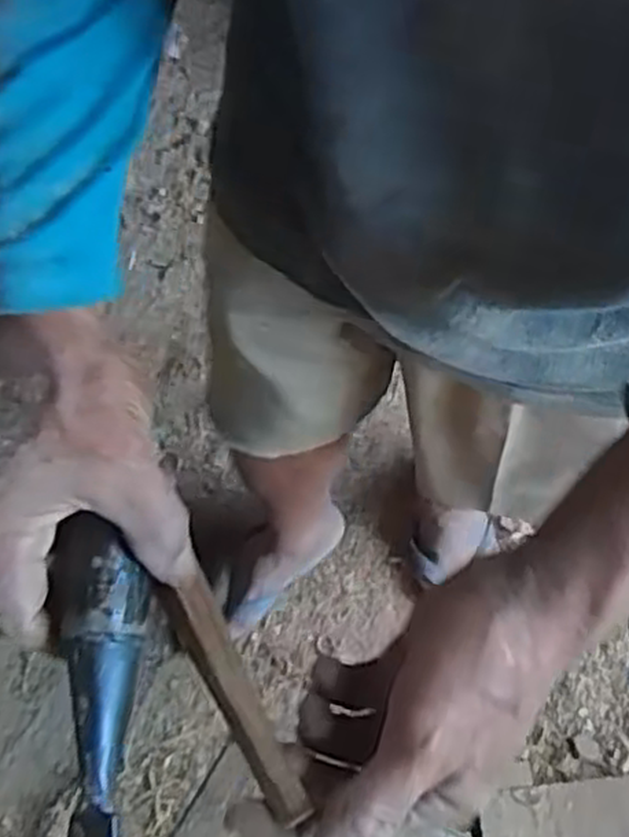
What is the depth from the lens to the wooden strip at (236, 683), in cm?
35.7
